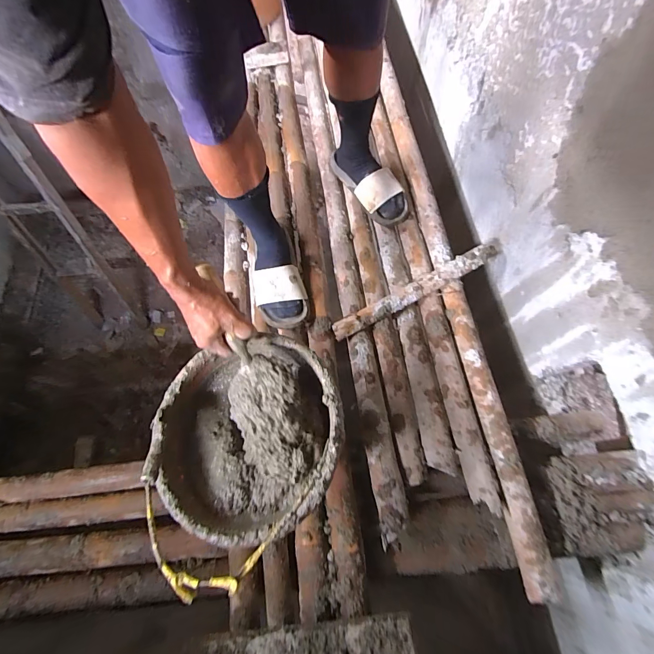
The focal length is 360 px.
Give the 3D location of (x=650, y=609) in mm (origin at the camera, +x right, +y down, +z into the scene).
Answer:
(498, 435, 549)

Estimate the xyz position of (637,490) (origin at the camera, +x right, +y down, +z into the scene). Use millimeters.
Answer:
(572, 302, 657)

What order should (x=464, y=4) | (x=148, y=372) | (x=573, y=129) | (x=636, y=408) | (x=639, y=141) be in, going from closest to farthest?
(x=639, y=141), (x=636, y=408), (x=573, y=129), (x=464, y=4), (x=148, y=372)

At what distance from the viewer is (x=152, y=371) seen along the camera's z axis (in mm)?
2403

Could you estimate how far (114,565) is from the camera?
2.172 ft

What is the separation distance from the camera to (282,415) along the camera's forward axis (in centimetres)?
46.5

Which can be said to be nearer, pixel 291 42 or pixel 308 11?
pixel 308 11

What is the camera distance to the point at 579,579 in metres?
0.707

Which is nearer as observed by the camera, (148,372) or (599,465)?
(599,465)

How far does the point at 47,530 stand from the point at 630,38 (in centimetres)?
125.6

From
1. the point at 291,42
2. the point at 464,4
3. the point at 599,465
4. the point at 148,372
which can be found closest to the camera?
the point at 599,465

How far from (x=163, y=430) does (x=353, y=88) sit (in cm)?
68.3

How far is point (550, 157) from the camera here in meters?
0.660

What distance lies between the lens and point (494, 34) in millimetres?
805

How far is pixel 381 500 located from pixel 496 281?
59.6 cm

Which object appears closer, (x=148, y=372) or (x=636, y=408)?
(x=636, y=408)

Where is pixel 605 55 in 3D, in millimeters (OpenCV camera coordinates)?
(413, -403, 529)

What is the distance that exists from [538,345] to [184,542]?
0.805 m

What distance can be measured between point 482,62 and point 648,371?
797 mm

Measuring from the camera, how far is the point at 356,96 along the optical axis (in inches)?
27.00

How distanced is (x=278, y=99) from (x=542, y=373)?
1.018 meters

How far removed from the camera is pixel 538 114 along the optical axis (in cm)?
69.4

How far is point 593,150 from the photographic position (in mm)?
557
